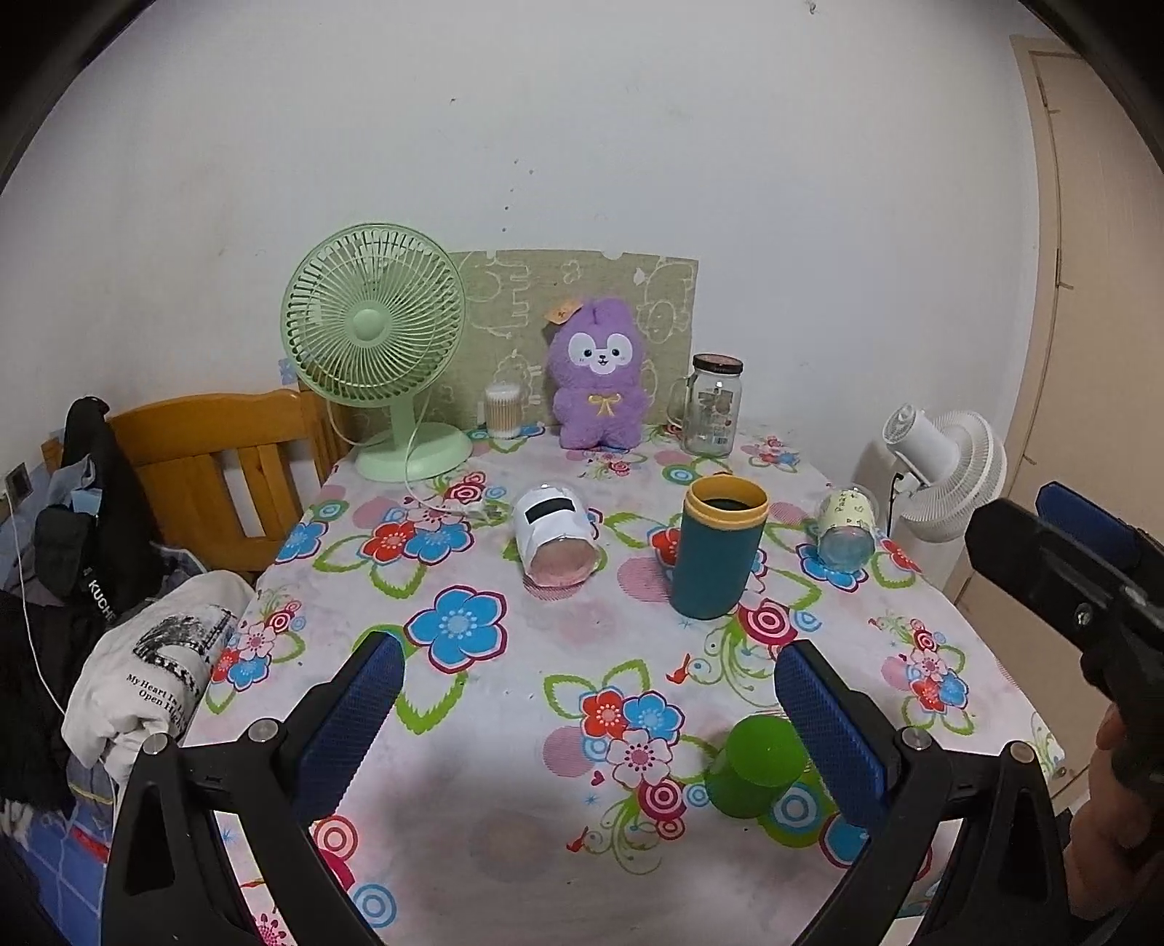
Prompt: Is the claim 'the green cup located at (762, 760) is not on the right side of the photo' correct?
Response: No

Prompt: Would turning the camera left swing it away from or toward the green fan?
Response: Toward

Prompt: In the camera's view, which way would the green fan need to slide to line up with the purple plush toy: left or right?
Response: Right

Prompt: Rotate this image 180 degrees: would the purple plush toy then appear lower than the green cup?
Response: Yes

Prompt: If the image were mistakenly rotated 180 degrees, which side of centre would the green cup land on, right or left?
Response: Left

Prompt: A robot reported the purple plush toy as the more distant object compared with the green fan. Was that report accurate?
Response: Yes

